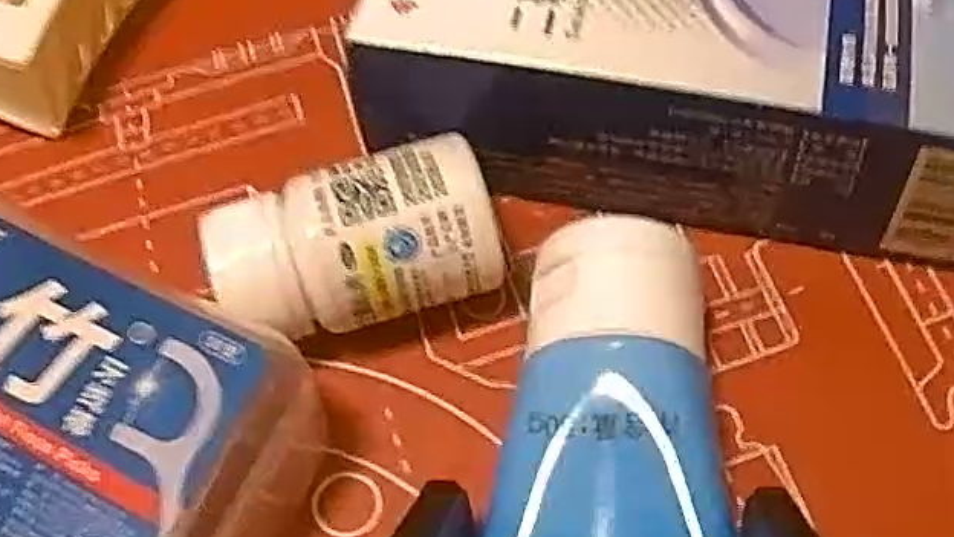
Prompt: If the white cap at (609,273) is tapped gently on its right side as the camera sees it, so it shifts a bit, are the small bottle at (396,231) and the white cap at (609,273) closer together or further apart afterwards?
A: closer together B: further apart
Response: A

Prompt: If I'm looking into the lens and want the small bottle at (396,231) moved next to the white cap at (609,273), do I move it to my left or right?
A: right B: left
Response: B

